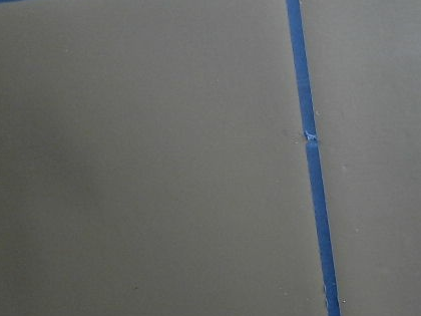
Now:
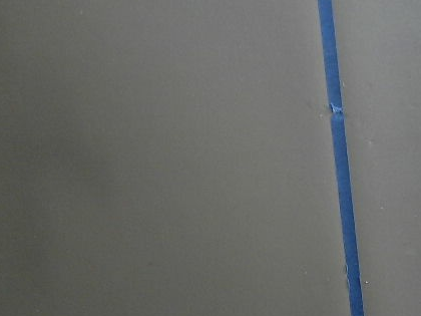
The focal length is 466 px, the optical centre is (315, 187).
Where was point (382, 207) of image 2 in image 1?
[357, 228]
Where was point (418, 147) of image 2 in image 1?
[390, 171]
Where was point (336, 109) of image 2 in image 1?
[310, 137]
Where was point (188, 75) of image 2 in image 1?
[169, 107]
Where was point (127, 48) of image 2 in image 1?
[111, 83]
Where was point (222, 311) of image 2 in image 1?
out of view
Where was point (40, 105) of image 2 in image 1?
[28, 139]
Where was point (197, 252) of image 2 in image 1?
[180, 276]
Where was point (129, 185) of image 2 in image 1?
[114, 213]
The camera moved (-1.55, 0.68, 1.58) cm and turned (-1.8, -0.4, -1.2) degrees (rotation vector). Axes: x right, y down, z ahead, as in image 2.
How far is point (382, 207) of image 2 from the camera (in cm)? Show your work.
In image 1: (357, 228)
Lens distortion: small
With the camera's turn undone = (357, 228) rotated by (1.8, 0.4, 1.2) degrees = (359, 214)
Disparity in x = 359 - 382 = -23 px
Pixels from centre = 359 - 315 = 44 px
Depth = (focal length × move right - pixels from centre × move ahead) / disparity = (466 × (-1.55) - 44 × 1.58) / (-23) = (-722.3 - 69.52) / (-23) = -791.82 / (-23) = 34.4 cm
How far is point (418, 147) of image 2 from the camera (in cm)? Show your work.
In image 1: (390, 171)
Lens distortion: small
With the camera's turn undone = (390, 171) rotated by (1.8, 0.4, 1.2) degrees = (394, 158)
Disparity in x = 394 - 418 = -24 px
Pixels from centre = 394 - 315 = 79 px
Depth = (focal length × move right - pixels from centre × move ahead) / disparity = (466 × (-1.55) - 79 × 1.58) / (-24) = (-722.3 - 124.82) / (-24) = -847.12 / (-24) = 35.3 cm
